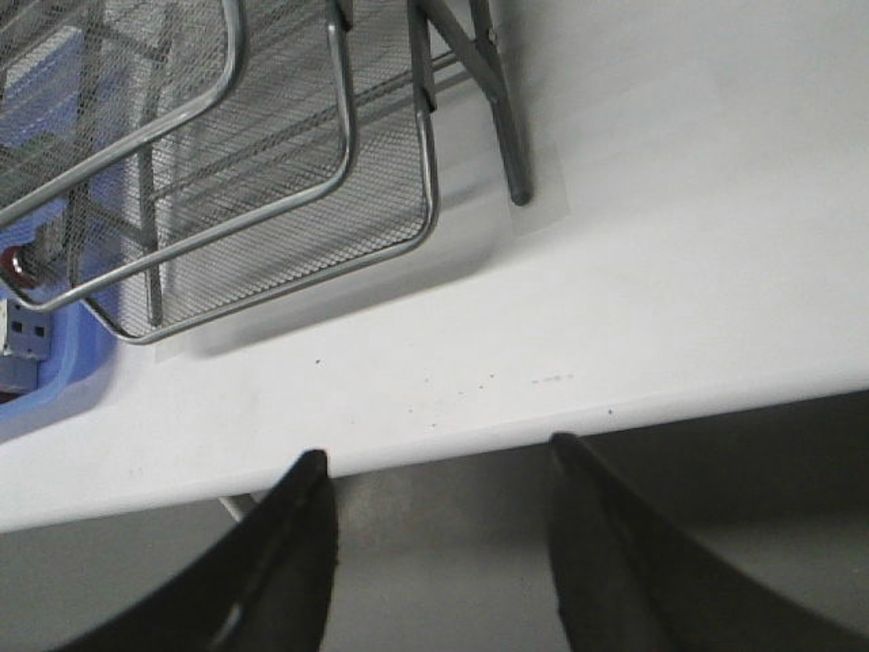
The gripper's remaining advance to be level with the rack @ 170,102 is 151 mm.
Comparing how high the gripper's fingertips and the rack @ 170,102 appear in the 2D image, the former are lower.
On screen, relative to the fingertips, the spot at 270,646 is lower.
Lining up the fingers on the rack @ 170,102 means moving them 96 mm left and 56 mm up.
